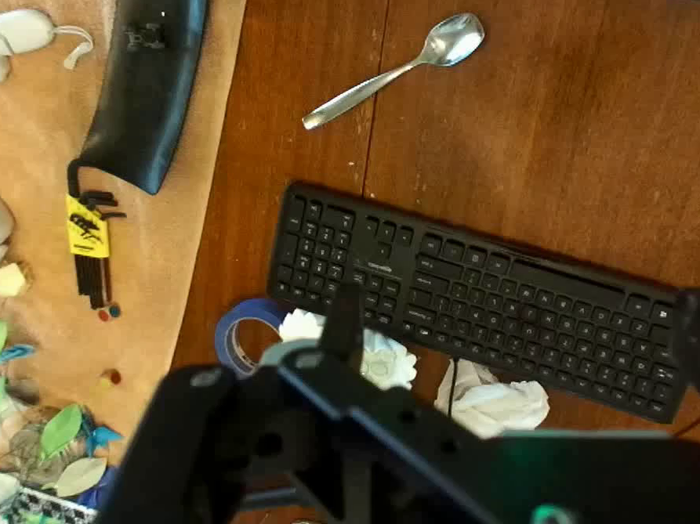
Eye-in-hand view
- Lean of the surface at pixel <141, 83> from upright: 85 degrees
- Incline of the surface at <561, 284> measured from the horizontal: 6 degrees
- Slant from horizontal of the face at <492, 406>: 1 degree
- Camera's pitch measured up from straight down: 27 degrees
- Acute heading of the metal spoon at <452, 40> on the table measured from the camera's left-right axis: 34 degrees
